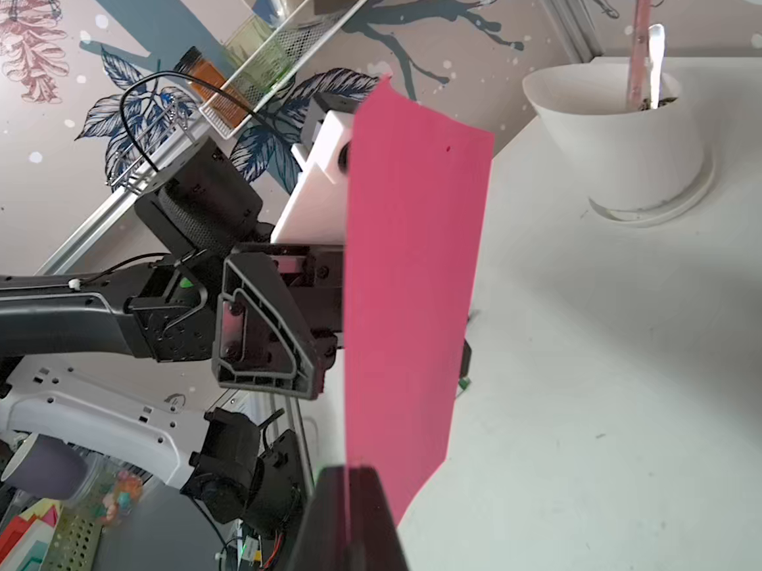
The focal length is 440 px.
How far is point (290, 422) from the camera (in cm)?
65.4
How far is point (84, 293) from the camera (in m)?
0.35
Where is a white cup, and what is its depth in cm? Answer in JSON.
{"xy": [638, 156], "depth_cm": 40.9}
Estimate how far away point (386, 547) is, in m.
0.07
